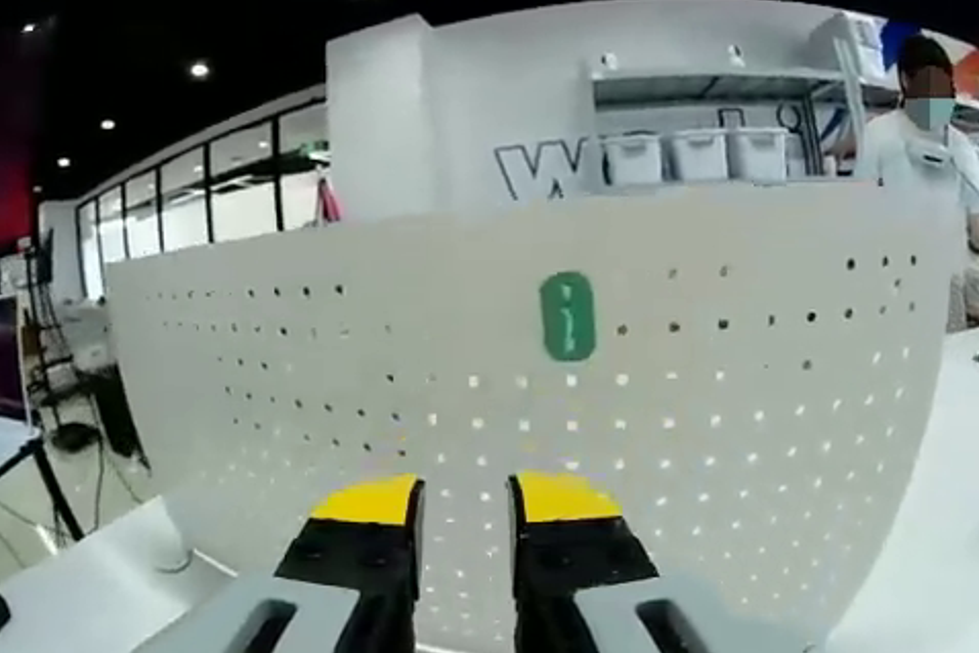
what move in the camera's directions, left/right, up/down and forward/back, gets the pegboard located at (623, 424) to where the green plate located at (566, 318) is?
Answer:
Left 33 millimeters, up 57 millimeters and forward 2 millimeters.
Does the green plate located at (566, 318) measure wider than 13 millimeters?
Answer:
Yes.
